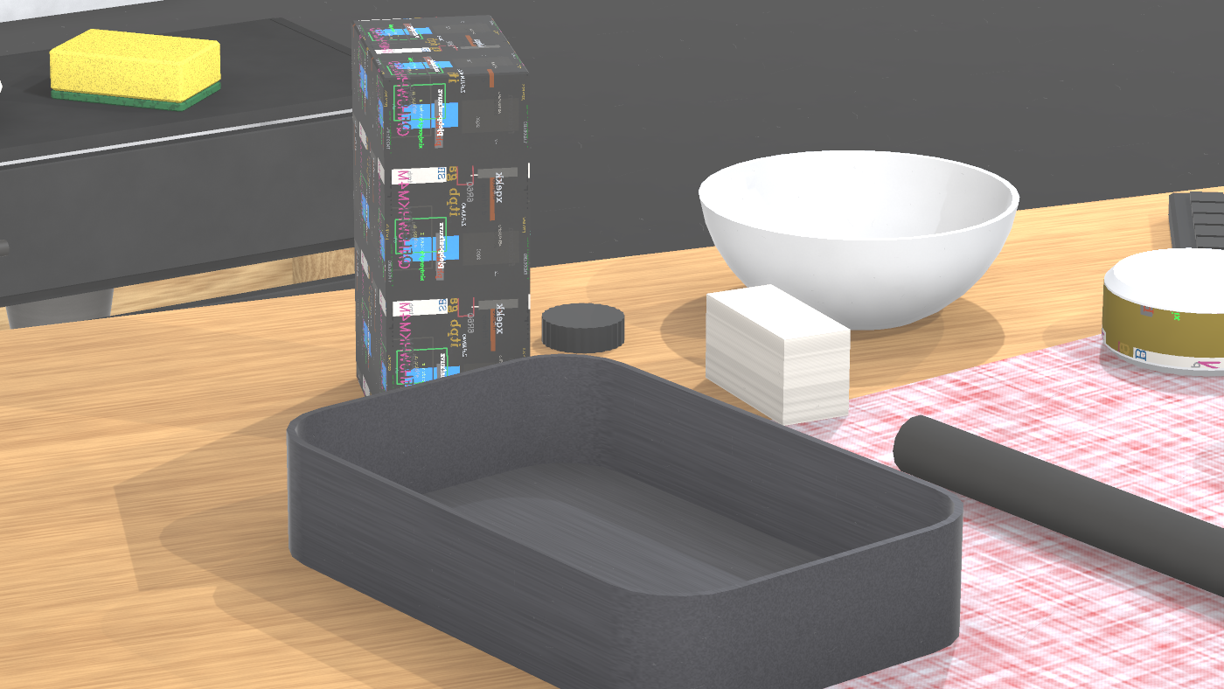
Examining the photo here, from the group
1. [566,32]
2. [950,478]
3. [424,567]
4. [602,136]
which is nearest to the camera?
[424,567]

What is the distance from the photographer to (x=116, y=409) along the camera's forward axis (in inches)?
75.08

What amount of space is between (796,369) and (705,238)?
8.874 ft

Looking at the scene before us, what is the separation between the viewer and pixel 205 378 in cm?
194.7

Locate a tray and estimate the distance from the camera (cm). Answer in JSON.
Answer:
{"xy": [629, 518], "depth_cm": 177.3}

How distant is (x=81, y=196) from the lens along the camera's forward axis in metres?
3.03

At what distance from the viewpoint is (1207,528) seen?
1.70 meters

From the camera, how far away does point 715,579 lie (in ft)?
5.61

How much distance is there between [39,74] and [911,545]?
5.445 ft

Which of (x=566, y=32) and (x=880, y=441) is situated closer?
(x=880, y=441)

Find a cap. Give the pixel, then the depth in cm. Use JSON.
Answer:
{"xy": [583, 328], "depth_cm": 197.8}

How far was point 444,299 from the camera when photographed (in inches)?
72.48

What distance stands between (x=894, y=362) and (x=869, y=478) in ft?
0.90

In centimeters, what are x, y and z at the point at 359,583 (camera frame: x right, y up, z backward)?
(-9.6, -9.1, -170.4)

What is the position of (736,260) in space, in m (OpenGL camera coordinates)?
(0.056, 0.037, -2.002)

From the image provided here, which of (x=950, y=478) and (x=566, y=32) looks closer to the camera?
(x=950, y=478)

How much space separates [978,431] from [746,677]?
0.32 meters

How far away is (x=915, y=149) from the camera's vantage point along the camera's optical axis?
4.91 m

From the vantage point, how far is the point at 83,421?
6.210 feet
